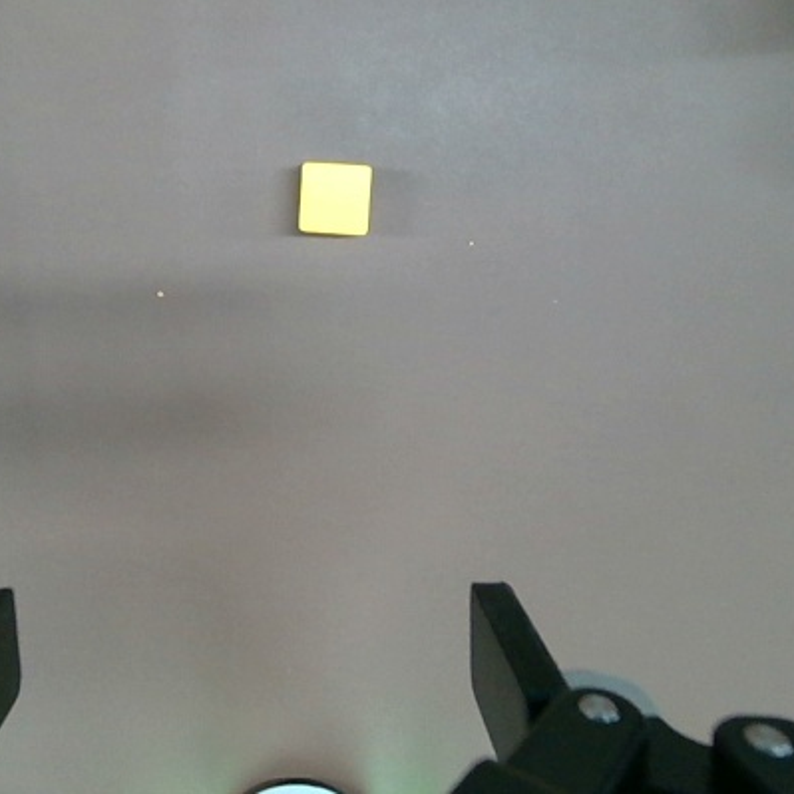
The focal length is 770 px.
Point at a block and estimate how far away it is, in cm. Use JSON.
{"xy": [335, 198], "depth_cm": 56.1}
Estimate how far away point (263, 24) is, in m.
0.570
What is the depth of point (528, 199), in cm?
58.9
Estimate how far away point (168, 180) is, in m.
0.593
